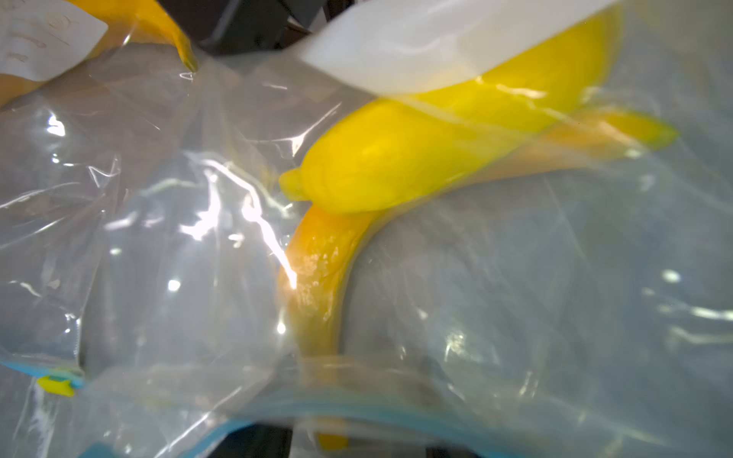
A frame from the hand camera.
> Tell me the distance between the camera and the point at (x=422, y=436). Use inches.
It's roughly 3.9 inches from the lens.
> What's the spatial distance between the point at (x=624, y=213) and the yellow slider @ (x=56, y=387) in inches?
Approximately 10.6 inches.
> How far away from the viewer does the yellow slider @ (x=56, y=387) sit in inches?
That's 4.6 inches.
> Depth ordering question: the point at (x=155, y=131) in front of the point at (x=305, y=366) relative to the camera? Reply YES or NO.
NO
> Guess how far the point at (x=54, y=423) is from the lens. Use inches.
Maybe 4.5 inches.
> From where this photo was taken, how far away is the point at (x=556, y=333) in inches?
Roughly 4.2 inches.
